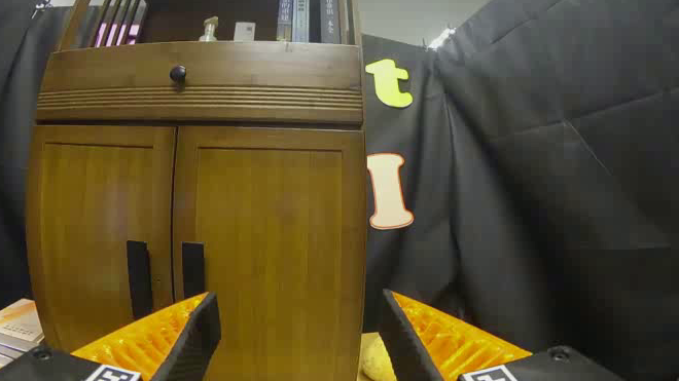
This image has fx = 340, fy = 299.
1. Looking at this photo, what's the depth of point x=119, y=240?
~0.403 metres
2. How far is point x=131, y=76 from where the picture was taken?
~0.418 metres
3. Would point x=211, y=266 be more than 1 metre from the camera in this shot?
nope
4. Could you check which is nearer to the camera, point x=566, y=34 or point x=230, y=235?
point x=230, y=235
